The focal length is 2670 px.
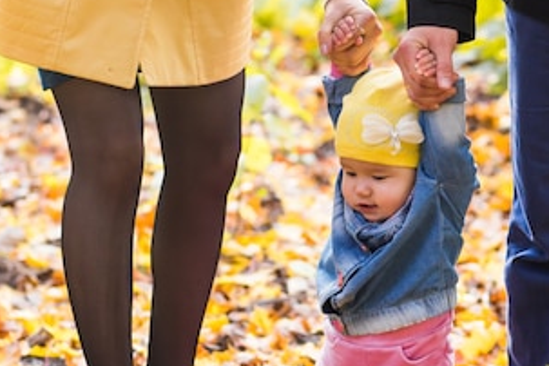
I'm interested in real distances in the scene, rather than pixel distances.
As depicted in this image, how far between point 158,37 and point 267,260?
4.10 meters

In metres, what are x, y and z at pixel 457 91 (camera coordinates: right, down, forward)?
(0.35, -0.17, 5.07)

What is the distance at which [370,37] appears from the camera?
5140 millimetres

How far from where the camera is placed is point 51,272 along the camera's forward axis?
8.99 meters

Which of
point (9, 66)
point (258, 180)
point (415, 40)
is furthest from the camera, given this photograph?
point (9, 66)

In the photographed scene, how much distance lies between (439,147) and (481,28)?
754cm

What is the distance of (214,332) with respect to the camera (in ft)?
26.1

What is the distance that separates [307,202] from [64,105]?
5.37 metres

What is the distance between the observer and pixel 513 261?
5.09 meters

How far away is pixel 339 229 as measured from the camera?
17.1ft

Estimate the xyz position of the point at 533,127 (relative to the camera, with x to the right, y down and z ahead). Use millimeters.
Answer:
(479, -102, 4919)

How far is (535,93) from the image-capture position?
4.90 metres

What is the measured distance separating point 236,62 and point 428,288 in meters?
0.73

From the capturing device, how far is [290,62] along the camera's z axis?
14.2 m

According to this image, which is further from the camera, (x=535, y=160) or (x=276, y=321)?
(x=276, y=321)

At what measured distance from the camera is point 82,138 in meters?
5.00

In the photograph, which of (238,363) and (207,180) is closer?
(207,180)

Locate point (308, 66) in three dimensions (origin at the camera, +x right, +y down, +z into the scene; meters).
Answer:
(0.18, -0.61, 14.04)

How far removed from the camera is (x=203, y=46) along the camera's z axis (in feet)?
17.6

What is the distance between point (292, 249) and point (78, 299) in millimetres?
4188

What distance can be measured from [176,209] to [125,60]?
731 mm

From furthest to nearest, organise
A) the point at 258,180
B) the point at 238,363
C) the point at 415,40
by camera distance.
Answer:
the point at 258,180, the point at 238,363, the point at 415,40

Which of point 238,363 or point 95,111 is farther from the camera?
point 238,363
